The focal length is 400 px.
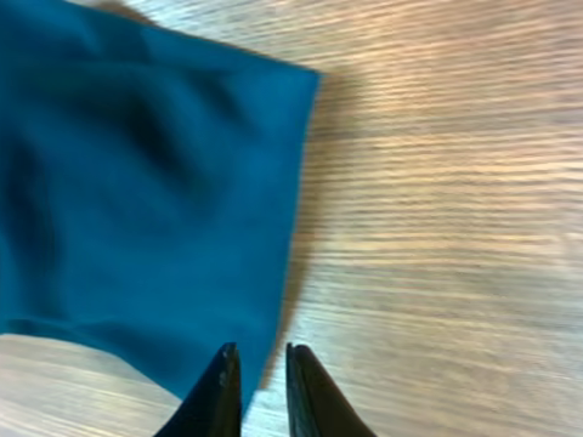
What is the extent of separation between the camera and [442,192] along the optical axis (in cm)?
14.7

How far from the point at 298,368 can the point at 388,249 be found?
0.300 ft

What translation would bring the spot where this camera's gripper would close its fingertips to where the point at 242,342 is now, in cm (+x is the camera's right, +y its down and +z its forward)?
(-2.0, 2.9, 10.5)

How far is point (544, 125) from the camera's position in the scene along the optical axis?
13.1 cm

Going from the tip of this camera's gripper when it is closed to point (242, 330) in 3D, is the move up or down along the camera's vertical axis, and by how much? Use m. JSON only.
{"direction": "down", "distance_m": 0.022}

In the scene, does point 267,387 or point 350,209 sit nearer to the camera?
point 350,209

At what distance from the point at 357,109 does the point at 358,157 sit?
0.018 meters

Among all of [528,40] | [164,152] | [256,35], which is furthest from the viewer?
[164,152]

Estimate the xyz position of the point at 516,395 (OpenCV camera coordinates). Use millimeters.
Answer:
(88, 69, 157)

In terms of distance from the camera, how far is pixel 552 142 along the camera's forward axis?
5.19 inches

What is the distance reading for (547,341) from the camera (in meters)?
0.148

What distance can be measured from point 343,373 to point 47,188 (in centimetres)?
18.3

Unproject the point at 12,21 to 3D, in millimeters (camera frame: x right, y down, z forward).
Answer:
(-144, -102, 195)

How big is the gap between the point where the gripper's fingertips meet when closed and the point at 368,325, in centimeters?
8.6

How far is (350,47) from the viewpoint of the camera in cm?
14.5

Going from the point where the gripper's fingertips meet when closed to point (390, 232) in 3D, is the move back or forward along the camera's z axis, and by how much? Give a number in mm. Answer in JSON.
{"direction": "forward", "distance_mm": 63}

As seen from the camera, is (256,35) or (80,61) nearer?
(256,35)

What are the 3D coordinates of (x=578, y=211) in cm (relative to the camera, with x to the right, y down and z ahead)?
(9.5, -0.2, 13.4)

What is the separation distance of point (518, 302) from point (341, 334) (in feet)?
0.231

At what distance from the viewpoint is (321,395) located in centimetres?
6.7

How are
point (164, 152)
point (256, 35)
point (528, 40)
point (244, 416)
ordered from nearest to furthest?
point (528, 40) → point (256, 35) → point (164, 152) → point (244, 416)

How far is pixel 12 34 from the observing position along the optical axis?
196 millimetres

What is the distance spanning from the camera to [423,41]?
136 millimetres

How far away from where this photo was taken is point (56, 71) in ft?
0.634

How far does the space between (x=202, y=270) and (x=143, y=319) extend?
0.051 m

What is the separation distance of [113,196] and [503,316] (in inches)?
7.21

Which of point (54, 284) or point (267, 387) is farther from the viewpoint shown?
point (54, 284)
